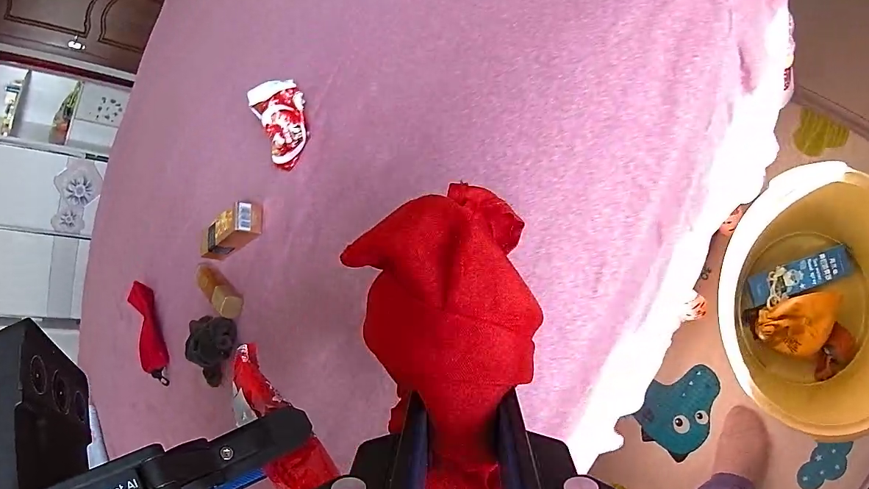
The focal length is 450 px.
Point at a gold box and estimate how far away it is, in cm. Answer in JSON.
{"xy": [233, 229], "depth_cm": 46.2}
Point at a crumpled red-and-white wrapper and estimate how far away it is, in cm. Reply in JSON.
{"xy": [281, 123], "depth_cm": 41.8}
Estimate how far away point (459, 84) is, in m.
0.311
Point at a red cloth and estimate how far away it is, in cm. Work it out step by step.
Pixel: (452, 311)
Opposite edges: (390, 376), (535, 334)
Apparent size = sqrt((535 - 390)^2 + (376 - 334)^2) = 151 px
Real size ≈ 3.9 cm
Distance from the camera = focal length * real size / apparent size = 450 * 3.9 / 151 = 11.6 cm
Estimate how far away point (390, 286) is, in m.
0.113
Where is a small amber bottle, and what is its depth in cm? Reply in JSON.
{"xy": [219, 289], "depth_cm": 50.7}
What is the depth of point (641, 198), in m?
0.254
